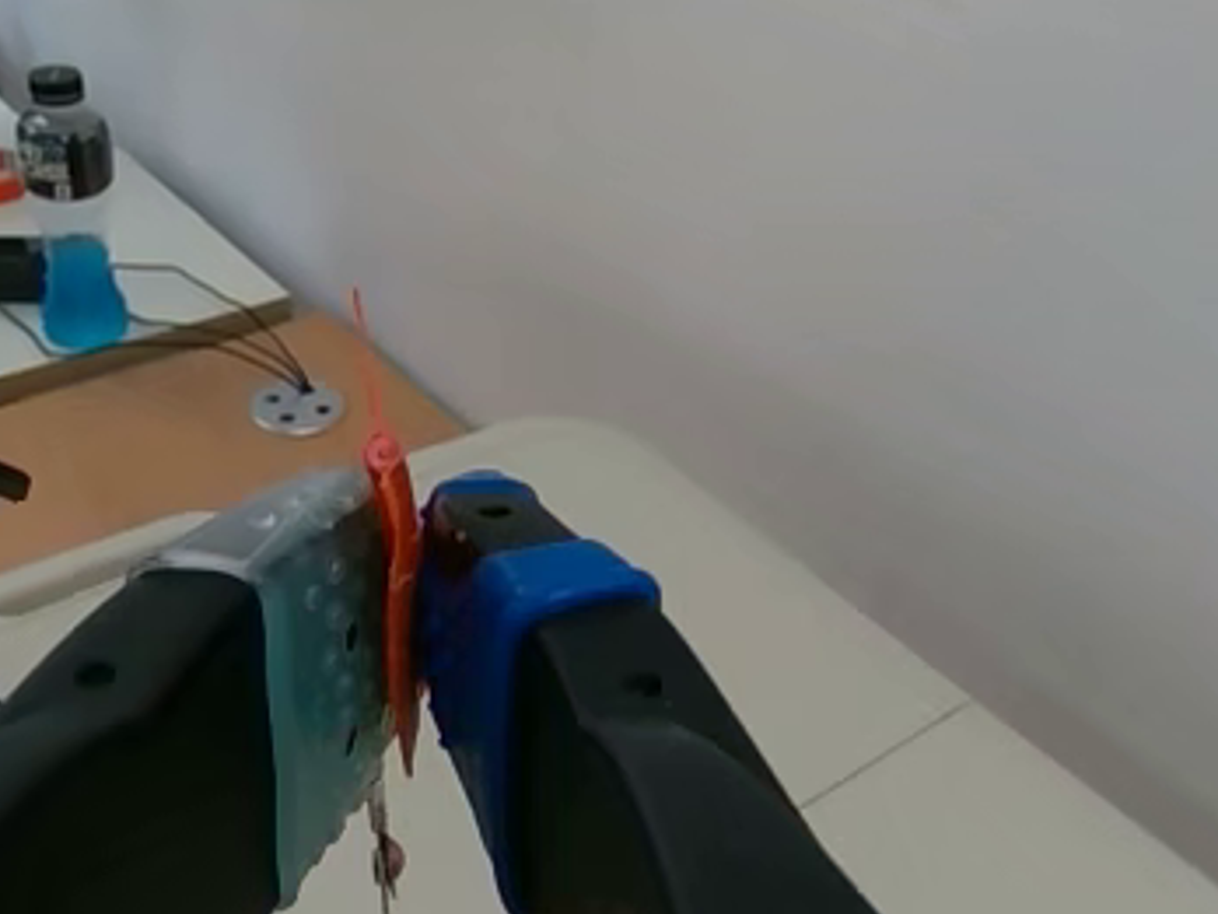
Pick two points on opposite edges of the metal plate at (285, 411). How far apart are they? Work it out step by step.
Actual span ≈ 7.1 cm
Opposite edges: (253, 409), (344, 409)
Span in the image = 344 - 253 = 91 px
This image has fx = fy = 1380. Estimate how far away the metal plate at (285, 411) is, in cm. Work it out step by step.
Depth = focal length · actual span / span in the image = 1380 · 7.1 / 91 = 107.7 cm
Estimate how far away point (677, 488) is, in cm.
67.5
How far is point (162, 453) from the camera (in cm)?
102.5
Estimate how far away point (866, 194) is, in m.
0.710
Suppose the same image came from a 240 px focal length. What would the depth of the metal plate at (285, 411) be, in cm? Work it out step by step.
Depth = focal length · actual span / span in the image = 240 · 7.1 / 91 = 18.7 cm
